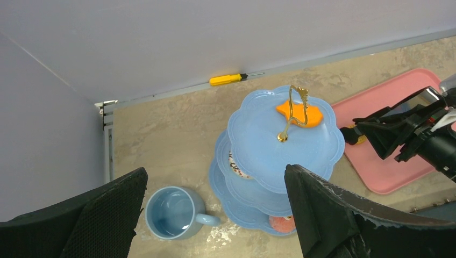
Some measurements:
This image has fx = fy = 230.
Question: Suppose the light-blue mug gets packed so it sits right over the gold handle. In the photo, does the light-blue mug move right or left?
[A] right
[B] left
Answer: [A] right

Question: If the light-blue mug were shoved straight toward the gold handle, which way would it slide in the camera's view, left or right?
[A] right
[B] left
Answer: [A] right

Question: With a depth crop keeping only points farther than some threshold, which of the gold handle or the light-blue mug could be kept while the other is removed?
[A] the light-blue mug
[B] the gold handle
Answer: [A] the light-blue mug

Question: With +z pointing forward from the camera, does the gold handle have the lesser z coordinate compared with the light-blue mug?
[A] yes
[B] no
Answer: [A] yes

